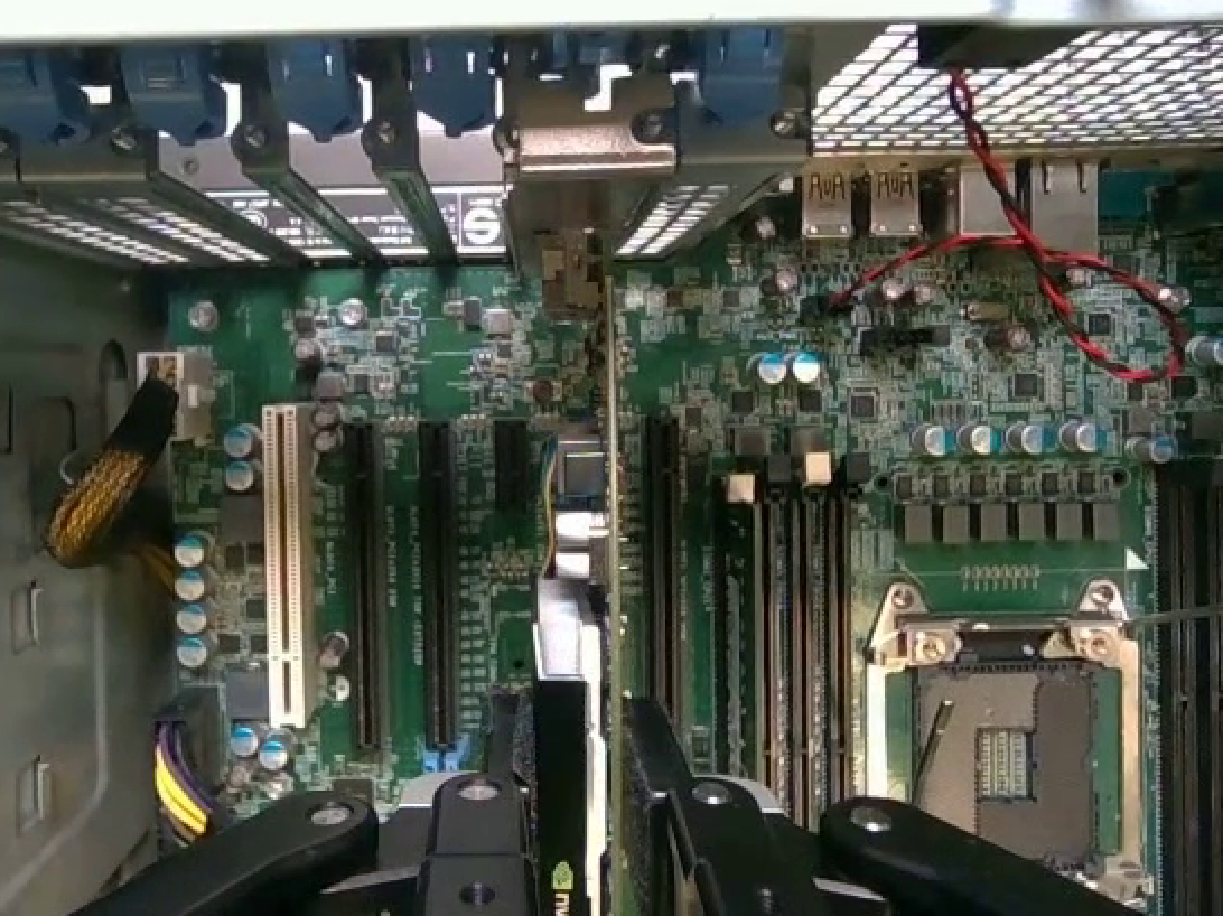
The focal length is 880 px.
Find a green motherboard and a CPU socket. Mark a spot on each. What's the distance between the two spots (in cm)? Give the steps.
Green motherboard: at (863, 379), depth ≈ 24.5 cm
CPU socket: at (1000, 740), depth ≈ 24.4 cm
Difference in the image plane ≈ 10.8 cm
Depth difference = 24.5 - 24.4 = 0.1 cm
Straight-line distance = √(difference in the image plane² + depth difference²) = √(10.8² + 0.1²) = 10.8 cm
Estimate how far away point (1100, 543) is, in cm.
24.4
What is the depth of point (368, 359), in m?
0.246
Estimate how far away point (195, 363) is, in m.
0.233
